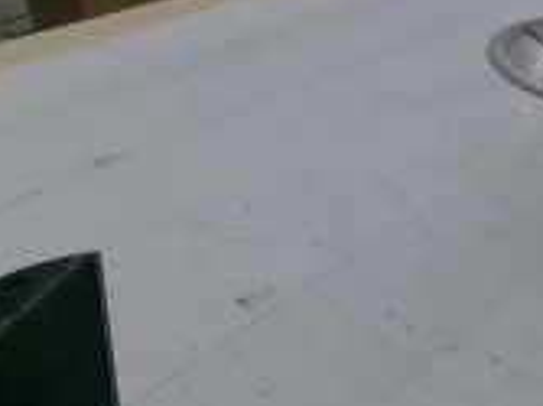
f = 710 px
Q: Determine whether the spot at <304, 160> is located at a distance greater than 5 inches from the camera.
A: Yes
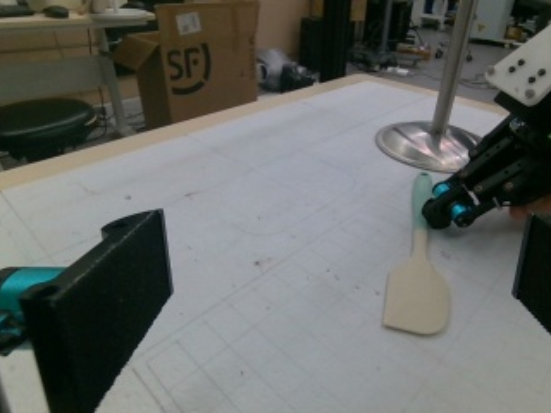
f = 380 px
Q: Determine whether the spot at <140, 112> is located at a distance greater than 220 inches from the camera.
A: No
